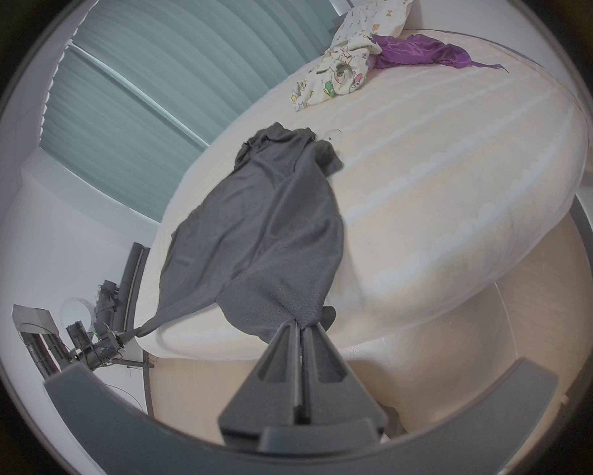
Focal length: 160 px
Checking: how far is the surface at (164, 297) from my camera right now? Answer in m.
Its depth is about 0.338 m.
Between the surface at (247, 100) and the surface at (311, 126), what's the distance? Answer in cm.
Straight line: 144.6 cm.
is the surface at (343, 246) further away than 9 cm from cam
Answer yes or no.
yes
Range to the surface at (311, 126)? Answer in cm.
29.9 cm or so.
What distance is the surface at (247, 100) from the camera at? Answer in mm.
Roughly 1177 mm.
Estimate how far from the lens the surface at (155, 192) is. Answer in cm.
Its depth is about 167.4 cm.
